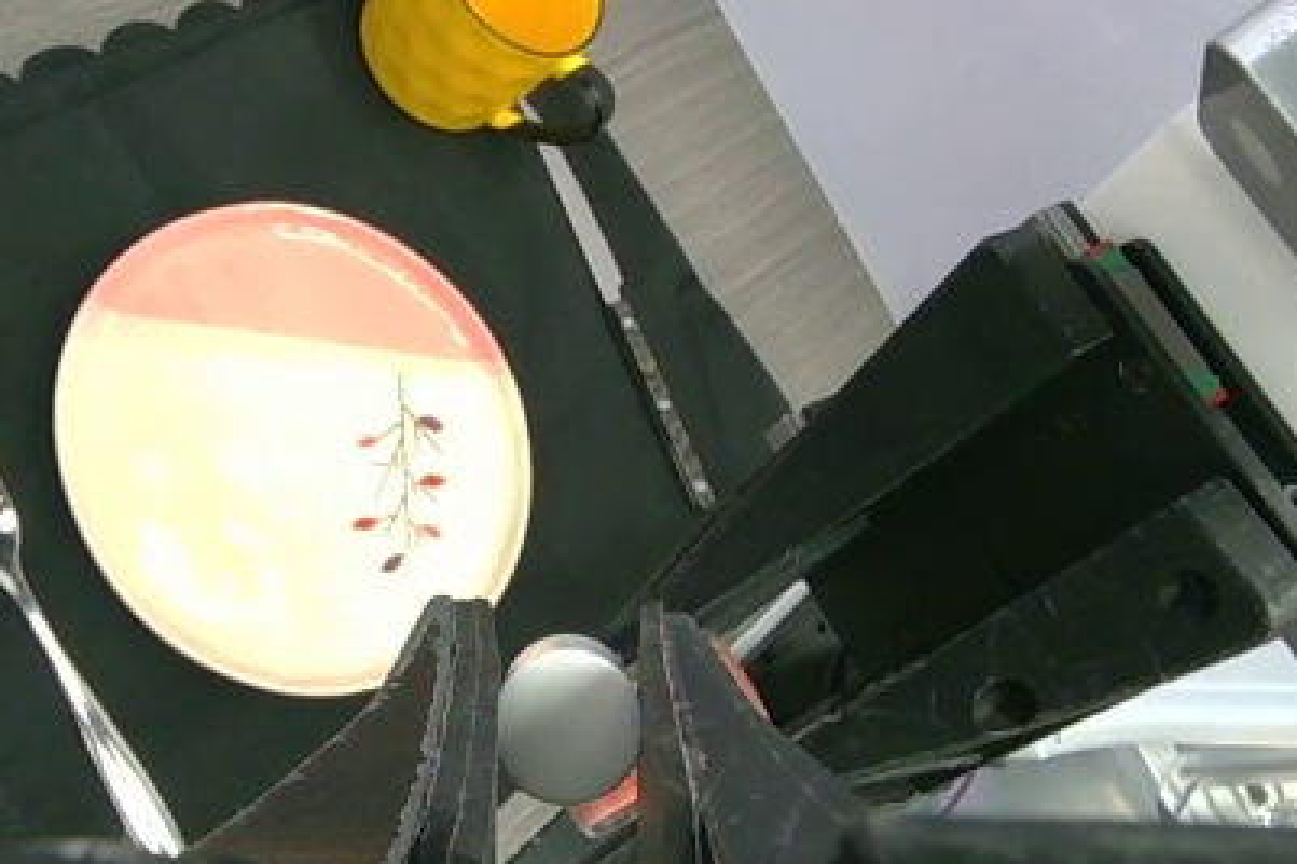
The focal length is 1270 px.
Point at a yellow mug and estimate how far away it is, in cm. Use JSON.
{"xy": [483, 14], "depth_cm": 58.3}
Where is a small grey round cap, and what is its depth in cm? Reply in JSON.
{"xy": [570, 694], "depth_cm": 12.7}
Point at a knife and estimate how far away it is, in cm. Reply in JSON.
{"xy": [570, 192], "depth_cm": 65.8}
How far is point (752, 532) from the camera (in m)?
0.208
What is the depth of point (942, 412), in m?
0.196
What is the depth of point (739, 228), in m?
0.740
